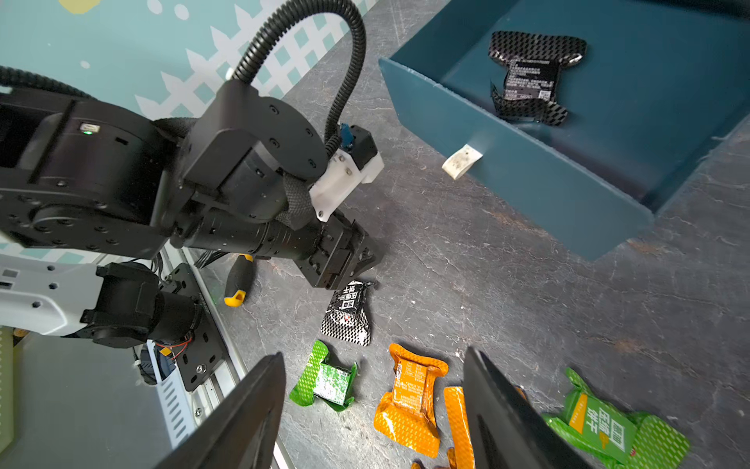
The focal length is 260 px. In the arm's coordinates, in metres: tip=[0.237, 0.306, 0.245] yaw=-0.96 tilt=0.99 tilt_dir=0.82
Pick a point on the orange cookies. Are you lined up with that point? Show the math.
Orange cookies: at (409, 402)
Where the gripper would land if it went straight down: (432, 380)
Error right in the image: about -0.025 m
Error up in the image: about -0.019 m
Image right, in the arm's axes = (cos(yaw), sin(yaw)) = (cos(-0.96), sin(-0.96)) = (0.574, -0.819)
Image up, in the arm's axes = (-sin(yaw), cos(yaw)) = (0.819, 0.574)
Move = error right * image right + error up * image up = -0.025 * (0.574, -0.819) + (-0.019) * (0.819, 0.574) = (-0.030, 0.010) m
Target = tip + move = (0.237, 0.306) + (-0.030, 0.010) = (0.207, 0.316) m
Length of the move = sqrt((-0.030)^2 + 0.010^2) = 0.032 m
Lined up (within 0.02 m)? 0.032 >= 0.02, so no
